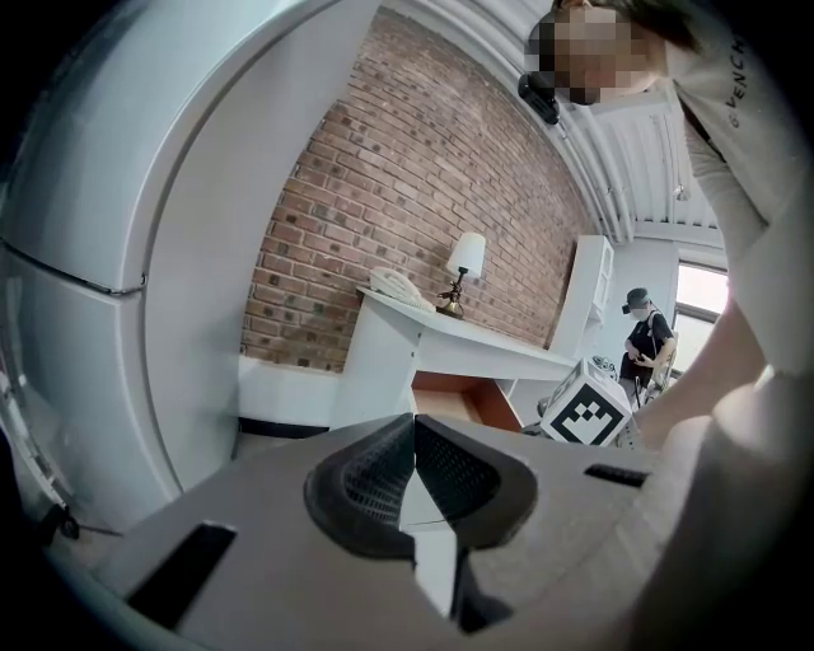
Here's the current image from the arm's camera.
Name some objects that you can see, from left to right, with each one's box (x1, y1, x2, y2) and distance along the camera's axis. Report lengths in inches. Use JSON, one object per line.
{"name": "white desk", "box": [331, 289, 575, 428], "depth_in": 14.9}
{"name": "white telephone", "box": [370, 267, 436, 313], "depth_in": 24.4}
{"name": "white table lamp", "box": [438, 233, 486, 319], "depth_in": 29.9}

